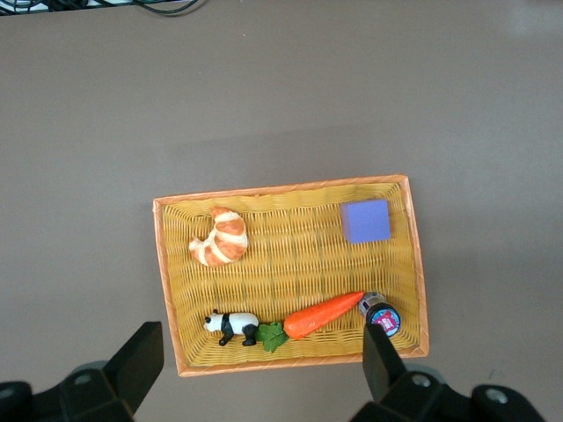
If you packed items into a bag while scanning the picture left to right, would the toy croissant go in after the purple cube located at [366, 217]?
No.
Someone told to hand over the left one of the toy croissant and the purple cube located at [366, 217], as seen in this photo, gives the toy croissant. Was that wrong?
No.
